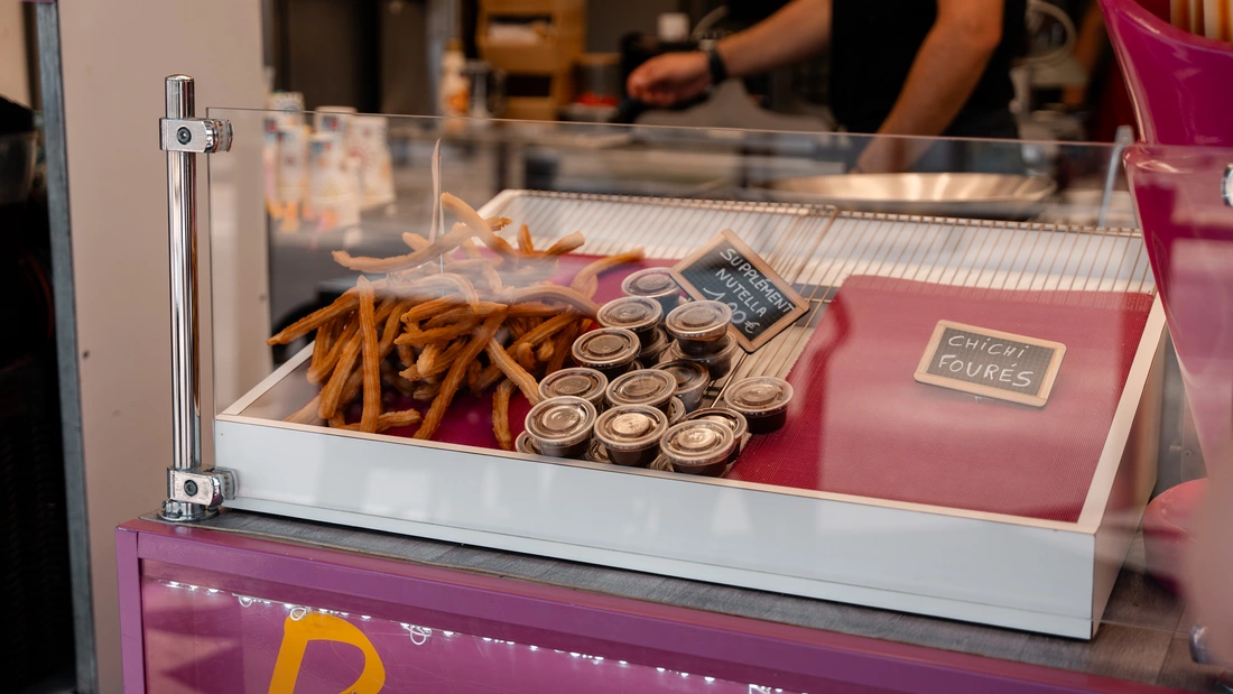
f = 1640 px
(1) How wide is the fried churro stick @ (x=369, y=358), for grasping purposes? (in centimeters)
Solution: 1.6 centimeters or so.
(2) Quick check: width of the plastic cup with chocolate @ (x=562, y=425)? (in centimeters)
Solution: It's about 6.2 centimeters across.
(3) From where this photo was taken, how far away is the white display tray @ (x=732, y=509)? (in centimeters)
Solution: It's roughly 140.0 centimeters from the lens.
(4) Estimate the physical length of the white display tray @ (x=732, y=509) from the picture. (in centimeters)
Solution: About 81.6 centimeters.
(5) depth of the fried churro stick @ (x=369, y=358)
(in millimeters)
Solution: Looks like 1589 millimeters.
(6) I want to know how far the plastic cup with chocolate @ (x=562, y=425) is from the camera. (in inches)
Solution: Roughly 57.9 inches.
